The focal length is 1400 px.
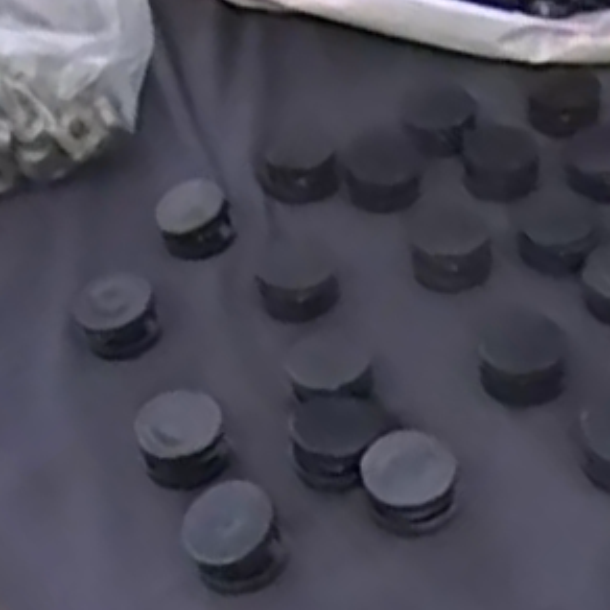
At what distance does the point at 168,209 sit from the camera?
2.051ft

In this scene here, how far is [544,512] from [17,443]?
19.7 centimetres

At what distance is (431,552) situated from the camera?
48.4 cm

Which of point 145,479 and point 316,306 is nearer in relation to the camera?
point 145,479

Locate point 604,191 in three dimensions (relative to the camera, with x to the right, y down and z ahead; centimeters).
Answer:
(13.2, -5.0, 62.7)

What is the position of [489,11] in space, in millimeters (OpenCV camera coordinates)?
(92, -146, 701)

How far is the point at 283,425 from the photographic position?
526mm

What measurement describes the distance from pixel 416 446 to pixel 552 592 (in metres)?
0.071

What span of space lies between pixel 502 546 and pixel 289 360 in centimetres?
11.7

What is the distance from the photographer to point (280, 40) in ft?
2.566

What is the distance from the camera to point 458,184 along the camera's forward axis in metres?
0.650

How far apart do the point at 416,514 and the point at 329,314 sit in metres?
0.117

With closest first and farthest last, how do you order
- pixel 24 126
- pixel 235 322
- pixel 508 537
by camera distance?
pixel 508 537 → pixel 235 322 → pixel 24 126

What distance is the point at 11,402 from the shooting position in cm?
55.3

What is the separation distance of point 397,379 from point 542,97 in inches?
8.35

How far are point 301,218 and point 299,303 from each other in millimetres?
69

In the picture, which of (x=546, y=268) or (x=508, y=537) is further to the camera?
(x=546, y=268)

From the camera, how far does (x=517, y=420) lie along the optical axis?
542 millimetres

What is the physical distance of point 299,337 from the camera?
1.877 ft

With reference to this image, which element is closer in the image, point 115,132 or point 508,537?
point 508,537

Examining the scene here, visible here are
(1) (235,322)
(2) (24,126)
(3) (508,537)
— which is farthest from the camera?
(2) (24,126)

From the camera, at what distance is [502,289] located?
0.590 m

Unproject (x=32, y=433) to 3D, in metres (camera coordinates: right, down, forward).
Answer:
(-0.105, 0.049, 0.536)
